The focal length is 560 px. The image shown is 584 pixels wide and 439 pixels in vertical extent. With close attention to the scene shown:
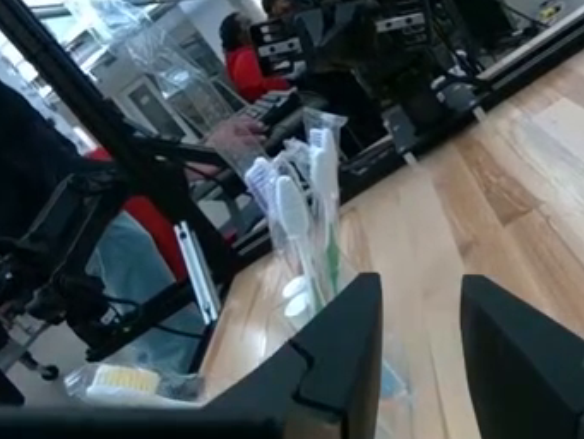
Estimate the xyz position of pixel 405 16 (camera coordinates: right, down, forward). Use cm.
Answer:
(11.2, -20.1, 53.4)

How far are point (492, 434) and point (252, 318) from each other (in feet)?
1.91

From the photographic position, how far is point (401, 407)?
36.3 centimetres

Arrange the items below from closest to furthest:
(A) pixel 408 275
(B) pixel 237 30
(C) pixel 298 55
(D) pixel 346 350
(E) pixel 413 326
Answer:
(D) pixel 346 350 < (E) pixel 413 326 < (A) pixel 408 275 < (C) pixel 298 55 < (B) pixel 237 30

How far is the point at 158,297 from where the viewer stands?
0.92 m

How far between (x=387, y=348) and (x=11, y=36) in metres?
0.60

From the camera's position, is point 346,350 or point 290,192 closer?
point 346,350

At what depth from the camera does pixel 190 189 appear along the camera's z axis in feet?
2.67

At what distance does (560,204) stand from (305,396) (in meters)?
0.42

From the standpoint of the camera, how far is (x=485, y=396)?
86 mm

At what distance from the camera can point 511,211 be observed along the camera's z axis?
468 mm

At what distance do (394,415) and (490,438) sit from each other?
295mm

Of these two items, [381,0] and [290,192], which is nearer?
[290,192]

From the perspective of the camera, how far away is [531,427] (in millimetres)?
68

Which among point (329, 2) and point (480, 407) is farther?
point (329, 2)

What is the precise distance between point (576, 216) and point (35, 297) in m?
0.76

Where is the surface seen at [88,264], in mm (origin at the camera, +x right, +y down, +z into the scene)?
(-326, 73, 960)

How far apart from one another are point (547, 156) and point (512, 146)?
0.231ft

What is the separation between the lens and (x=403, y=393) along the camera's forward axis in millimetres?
369

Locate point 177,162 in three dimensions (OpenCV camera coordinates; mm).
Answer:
(-155, -80, 795)

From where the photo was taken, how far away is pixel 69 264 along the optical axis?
2.876 feet

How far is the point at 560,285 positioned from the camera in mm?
353

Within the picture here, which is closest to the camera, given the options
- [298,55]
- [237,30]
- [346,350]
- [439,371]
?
[346,350]
